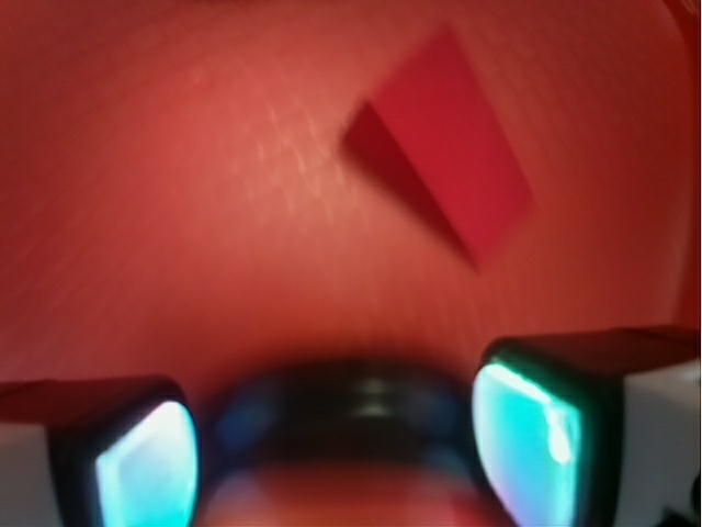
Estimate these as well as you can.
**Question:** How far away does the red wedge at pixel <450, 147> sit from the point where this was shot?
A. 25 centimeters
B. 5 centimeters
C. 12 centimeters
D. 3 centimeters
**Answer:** C

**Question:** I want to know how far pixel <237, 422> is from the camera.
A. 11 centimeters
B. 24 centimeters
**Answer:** A

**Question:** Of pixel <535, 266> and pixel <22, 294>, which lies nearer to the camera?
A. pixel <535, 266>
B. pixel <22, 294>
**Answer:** B

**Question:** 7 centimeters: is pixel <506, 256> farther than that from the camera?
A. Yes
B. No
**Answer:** A

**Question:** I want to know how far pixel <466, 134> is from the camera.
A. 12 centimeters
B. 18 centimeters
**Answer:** A

